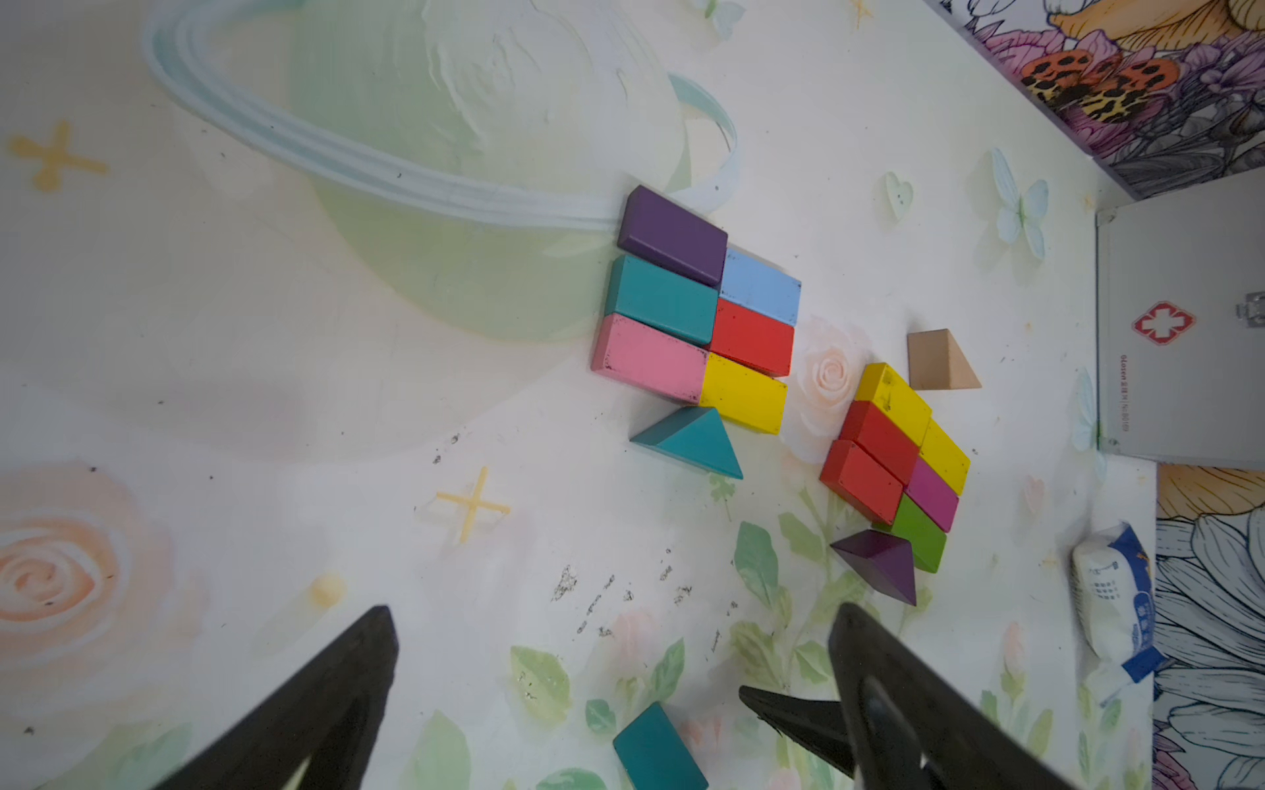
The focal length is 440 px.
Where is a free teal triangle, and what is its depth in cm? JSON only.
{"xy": [692, 437], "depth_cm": 22.2}
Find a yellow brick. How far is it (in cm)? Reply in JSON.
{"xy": [748, 396], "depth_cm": 25.7}
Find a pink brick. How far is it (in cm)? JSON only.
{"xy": [643, 357], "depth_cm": 22.8}
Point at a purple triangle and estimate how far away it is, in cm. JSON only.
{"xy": [876, 552], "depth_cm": 28.2}
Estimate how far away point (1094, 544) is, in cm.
43.3
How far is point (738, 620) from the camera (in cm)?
26.3
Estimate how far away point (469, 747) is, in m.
0.197
